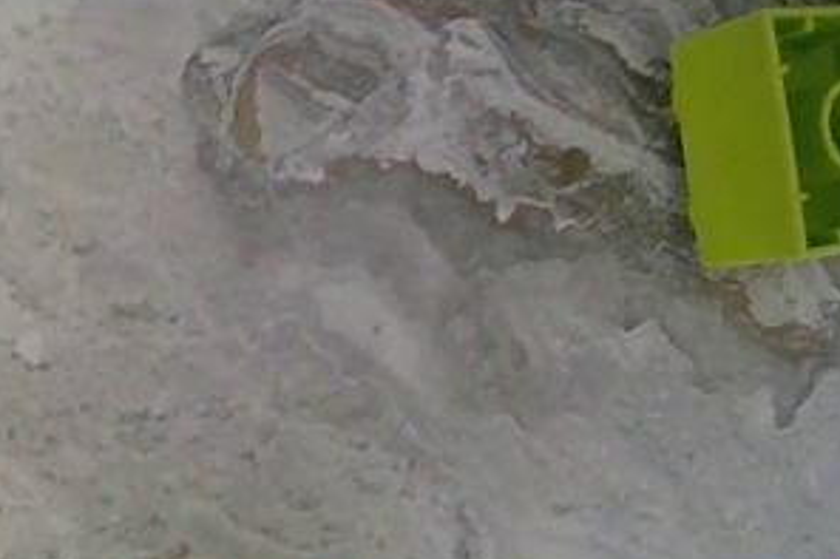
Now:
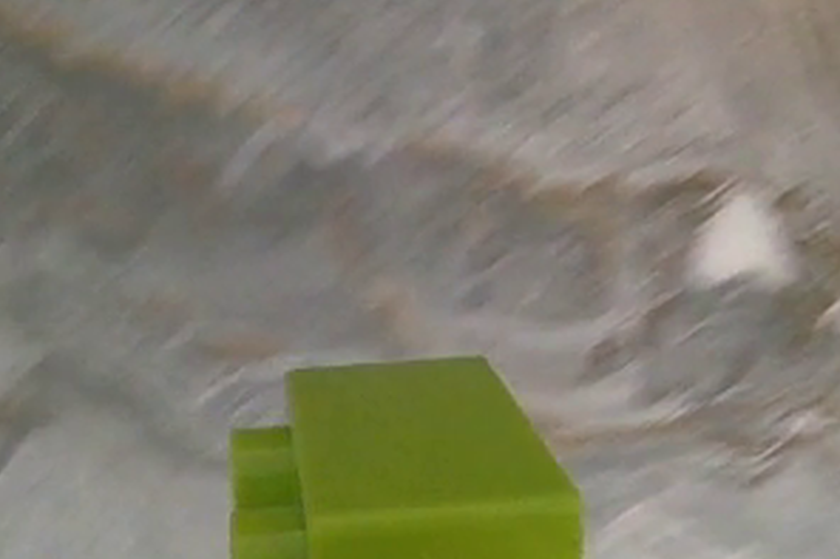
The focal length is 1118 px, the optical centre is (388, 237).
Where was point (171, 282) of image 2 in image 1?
out of view
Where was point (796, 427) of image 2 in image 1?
out of view
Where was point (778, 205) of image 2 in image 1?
out of view
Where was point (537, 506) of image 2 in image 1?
moved
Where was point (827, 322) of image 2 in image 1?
out of view
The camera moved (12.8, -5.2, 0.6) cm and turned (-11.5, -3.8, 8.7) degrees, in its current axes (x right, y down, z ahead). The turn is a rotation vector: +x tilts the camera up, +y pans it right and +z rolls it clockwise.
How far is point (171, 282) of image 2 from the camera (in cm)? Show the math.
In image 1: out of view, so can't triangulate
Estimated depth ≈ 16.3 cm
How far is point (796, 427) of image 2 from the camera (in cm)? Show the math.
In image 1: out of view, so can't triangulate
Estimated depth ≈ 20.7 cm
